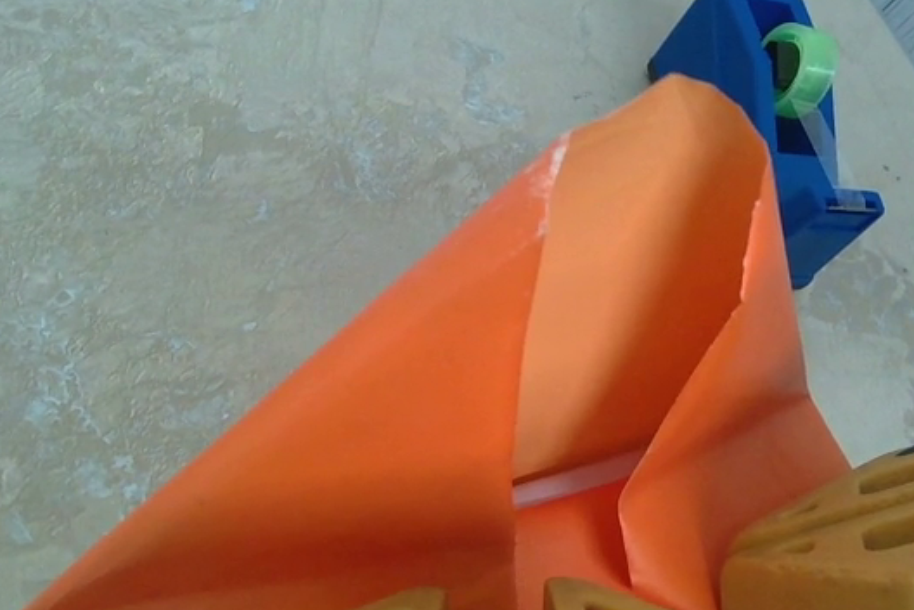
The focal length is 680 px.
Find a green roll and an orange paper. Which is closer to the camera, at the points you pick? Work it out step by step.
Green roll: pixel (802, 52), depth ≈ 32.5 cm
Orange paper: pixel (603, 317), depth ≈ 8.6 cm
Compare the depths: 8.6 < 32.5
Closer to the camera: orange paper
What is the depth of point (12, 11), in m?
0.274
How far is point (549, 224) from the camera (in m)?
0.076
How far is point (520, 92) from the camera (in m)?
0.356
